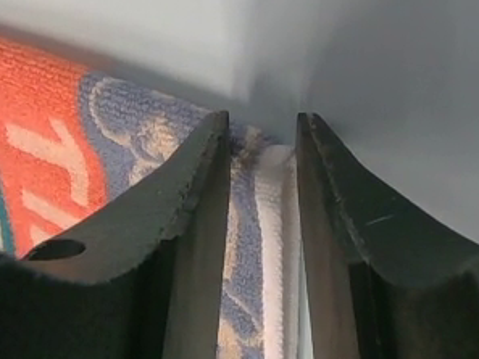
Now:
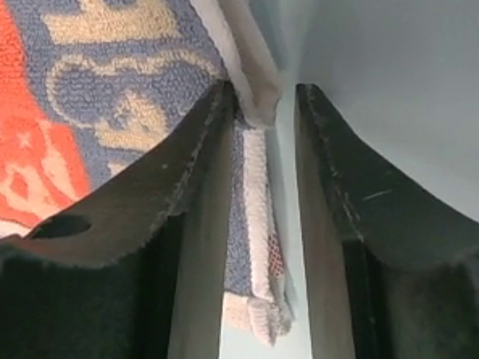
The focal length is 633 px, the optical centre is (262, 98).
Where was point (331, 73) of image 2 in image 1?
hidden
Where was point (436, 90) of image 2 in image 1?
out of view
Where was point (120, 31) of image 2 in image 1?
hidden
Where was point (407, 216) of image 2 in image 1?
on the gripper
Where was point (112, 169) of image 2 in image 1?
hidden
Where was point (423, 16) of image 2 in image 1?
out of view
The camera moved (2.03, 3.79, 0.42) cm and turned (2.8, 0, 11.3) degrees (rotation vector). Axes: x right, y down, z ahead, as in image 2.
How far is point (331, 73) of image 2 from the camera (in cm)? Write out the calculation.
In image 1: hidden, so can't triangulate
Depth by eye ≈ 14.9 cm
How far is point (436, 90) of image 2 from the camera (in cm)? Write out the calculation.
In image 1: out of view, so can't triangulate
Depth by eye ≈ 13.8 cm
